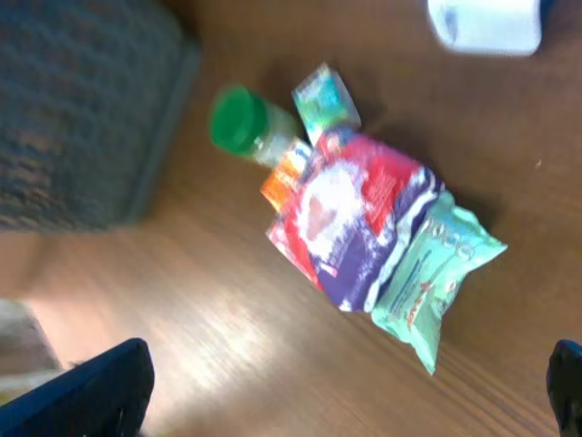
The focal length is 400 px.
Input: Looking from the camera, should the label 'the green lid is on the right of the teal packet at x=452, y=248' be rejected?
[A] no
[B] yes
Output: B
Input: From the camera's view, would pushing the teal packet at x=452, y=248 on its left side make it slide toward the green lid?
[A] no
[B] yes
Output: A
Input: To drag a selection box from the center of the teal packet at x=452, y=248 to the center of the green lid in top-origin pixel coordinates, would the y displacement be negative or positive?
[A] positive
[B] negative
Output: B
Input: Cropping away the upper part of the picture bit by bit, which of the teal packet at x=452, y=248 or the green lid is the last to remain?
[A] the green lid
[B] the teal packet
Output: B
